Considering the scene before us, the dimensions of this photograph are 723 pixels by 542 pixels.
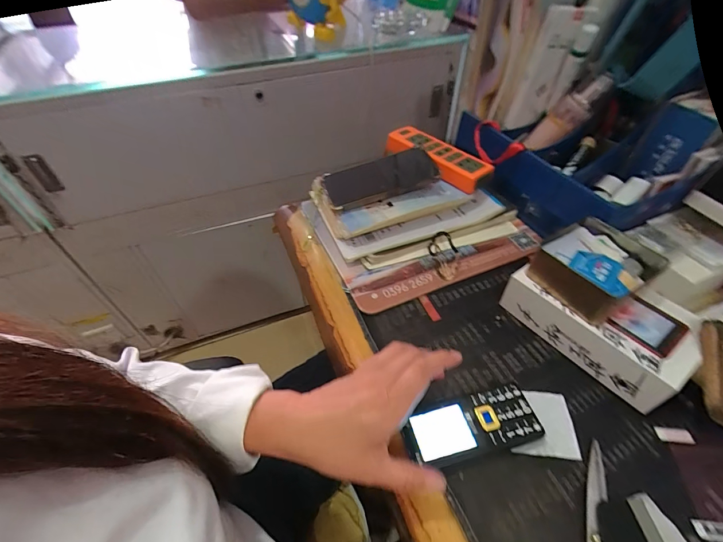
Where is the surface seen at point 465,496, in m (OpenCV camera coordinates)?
(0.088, 0.192, 0.291)

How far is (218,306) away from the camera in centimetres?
116.4

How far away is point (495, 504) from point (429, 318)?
0.193 m

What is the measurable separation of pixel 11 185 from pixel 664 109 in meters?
1.125

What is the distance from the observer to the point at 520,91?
1.704ft

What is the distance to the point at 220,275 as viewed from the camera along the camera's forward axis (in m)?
1.080

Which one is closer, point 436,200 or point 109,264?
point 436,200

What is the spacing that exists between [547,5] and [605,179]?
0.803 feet

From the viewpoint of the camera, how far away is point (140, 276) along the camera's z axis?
98.2cm

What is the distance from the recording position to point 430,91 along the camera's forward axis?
37.50 inches

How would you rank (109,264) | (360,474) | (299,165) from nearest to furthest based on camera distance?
(360,474) < (109,264) < (299,165)

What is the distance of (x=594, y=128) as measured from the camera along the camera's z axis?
0.504m

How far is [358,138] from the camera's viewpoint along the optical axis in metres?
0.963

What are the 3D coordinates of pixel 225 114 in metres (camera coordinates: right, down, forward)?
(-0.311, -0.355, 0.780)

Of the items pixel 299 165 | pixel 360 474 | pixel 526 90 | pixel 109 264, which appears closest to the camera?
pixel 360 474

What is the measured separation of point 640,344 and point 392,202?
1.066 ft

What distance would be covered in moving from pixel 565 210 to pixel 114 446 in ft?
1.810

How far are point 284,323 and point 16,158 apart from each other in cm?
88.1

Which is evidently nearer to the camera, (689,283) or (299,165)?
(689,283)

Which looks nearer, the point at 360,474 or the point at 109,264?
the point at 360,474

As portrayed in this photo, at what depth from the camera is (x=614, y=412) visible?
342 millimetres

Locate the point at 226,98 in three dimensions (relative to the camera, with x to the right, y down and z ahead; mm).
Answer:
(-285, -364, 722)

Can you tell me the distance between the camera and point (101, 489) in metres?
0.189
